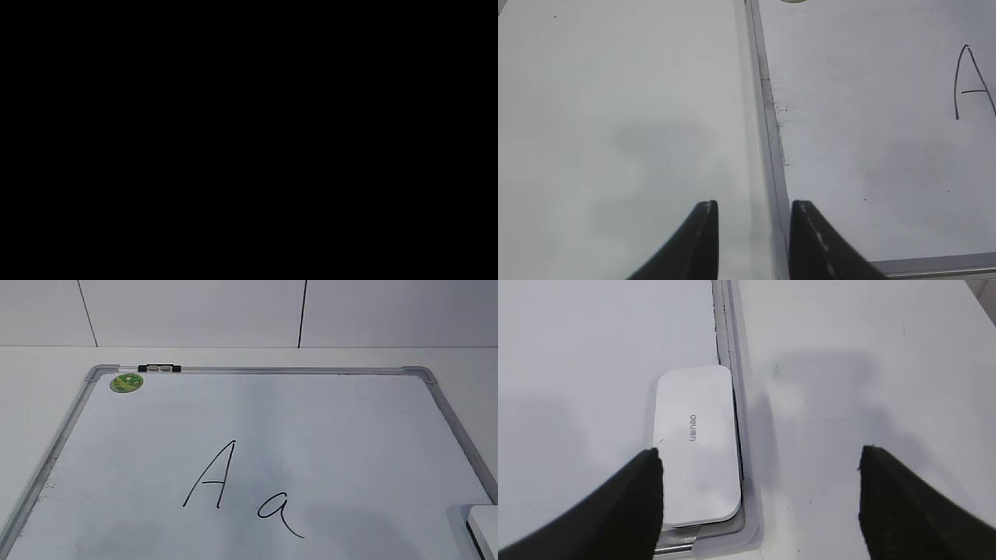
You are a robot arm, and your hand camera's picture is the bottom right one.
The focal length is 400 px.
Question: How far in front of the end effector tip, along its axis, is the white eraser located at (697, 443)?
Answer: 0.147 metres along the approach axis.

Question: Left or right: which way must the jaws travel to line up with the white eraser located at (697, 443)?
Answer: The white eraser located at (697, 443)? left.

